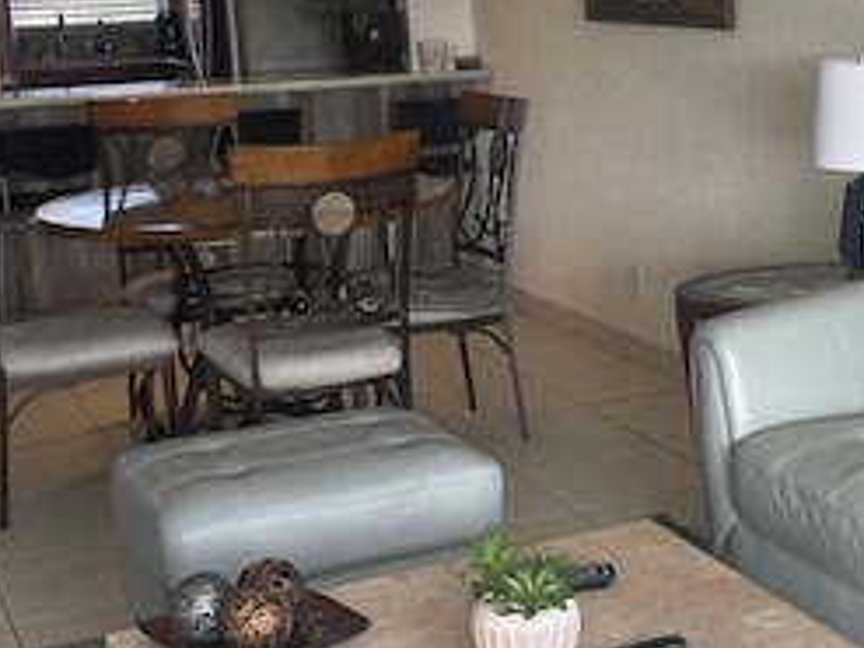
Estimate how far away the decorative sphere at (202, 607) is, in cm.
224.0
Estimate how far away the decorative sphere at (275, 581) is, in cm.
225.1
